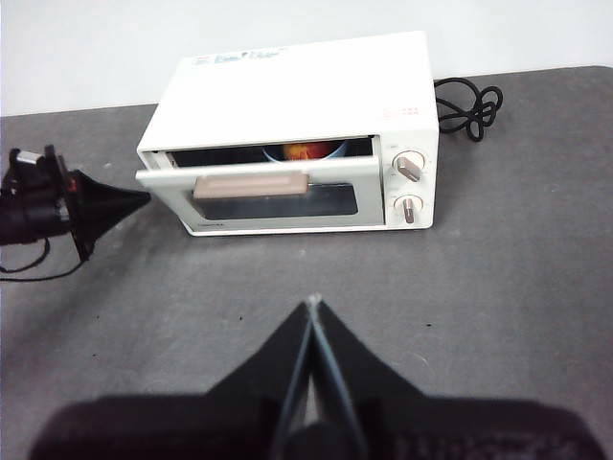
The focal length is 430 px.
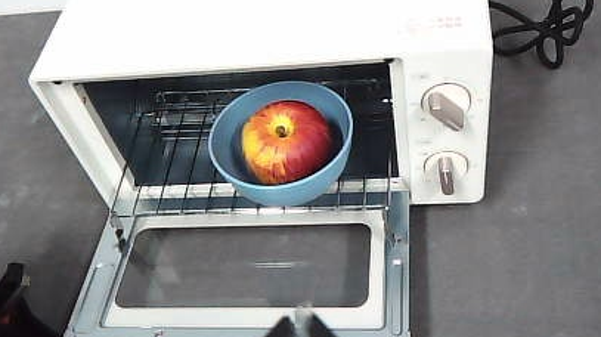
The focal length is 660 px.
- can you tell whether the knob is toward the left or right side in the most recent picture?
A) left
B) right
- B)
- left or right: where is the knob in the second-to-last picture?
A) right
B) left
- A)
